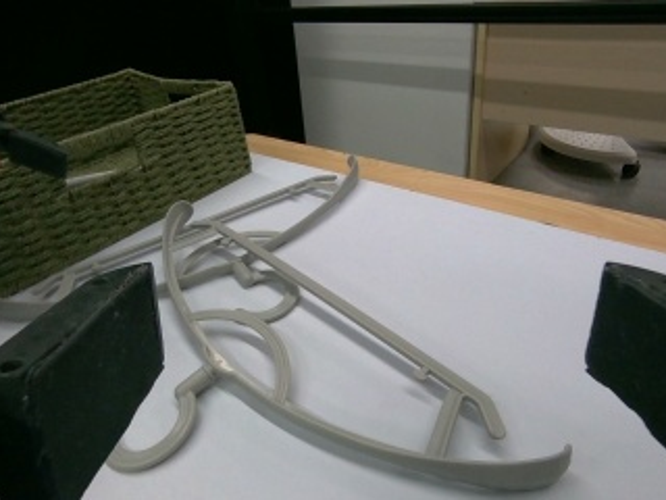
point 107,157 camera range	47.9cm
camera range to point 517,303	35.2cm
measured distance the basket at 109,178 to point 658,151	209.4cm
